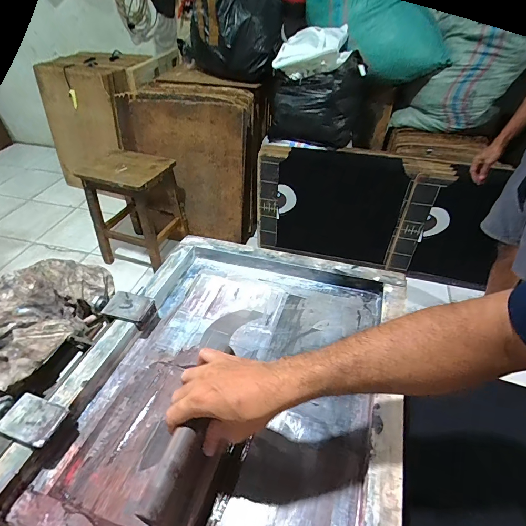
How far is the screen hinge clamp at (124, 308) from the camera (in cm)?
59.2
